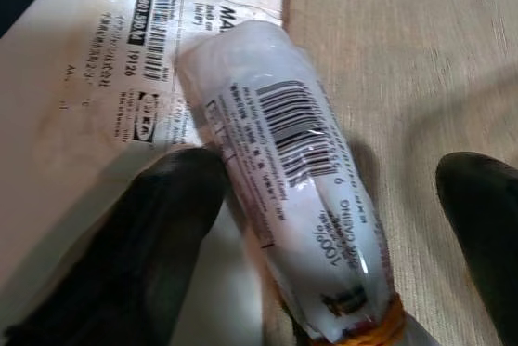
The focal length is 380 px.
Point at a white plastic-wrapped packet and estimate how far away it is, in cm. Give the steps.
Position in the image: (300, 191)
Opposite edges: (254, 227), (359, 178)
Apparent size = √((359 - 254)² + (227 - 178)²) = 116 px
Physical size ≈ 3.0 cm
Depth = focal length × physical size / apparent size = 380 × 3.0 / 116 = 9.8 cm
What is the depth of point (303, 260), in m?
0.09
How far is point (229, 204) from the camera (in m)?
0.11
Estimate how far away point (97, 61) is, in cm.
11.1
